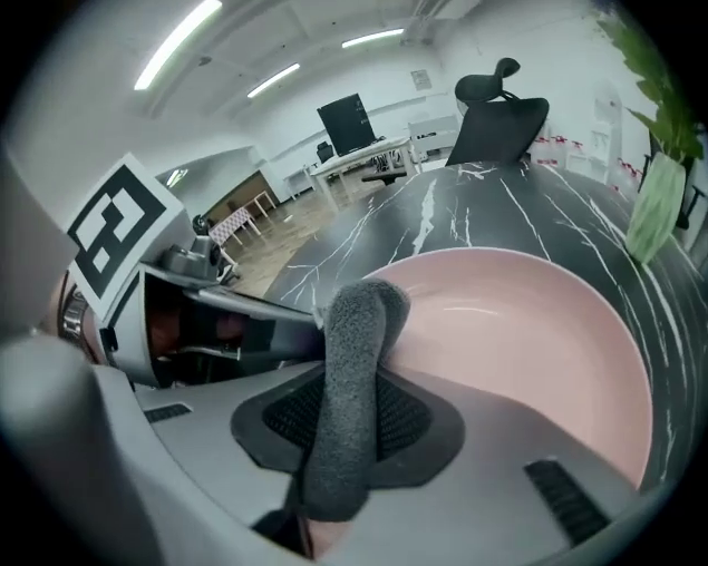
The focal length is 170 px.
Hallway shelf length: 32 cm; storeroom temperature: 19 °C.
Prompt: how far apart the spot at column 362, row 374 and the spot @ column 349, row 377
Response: 0.3 inches

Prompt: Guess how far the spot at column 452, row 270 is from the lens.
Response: 5.1 inches

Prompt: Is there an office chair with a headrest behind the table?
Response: Yes, a black office chair with a headrest stands behind the table.

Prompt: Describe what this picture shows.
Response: A wide-angle view from a gripper shows a pink dish on a black marble-patterned table, with a chair, desks and ceiling lights in the white room beyond.

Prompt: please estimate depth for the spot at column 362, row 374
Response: 3.3 inches

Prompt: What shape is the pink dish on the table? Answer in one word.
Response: Round

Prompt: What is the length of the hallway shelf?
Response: The hallway shelf is 32 cm long.

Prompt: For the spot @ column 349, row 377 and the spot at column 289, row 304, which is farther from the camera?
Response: The spot at column 289, row 304

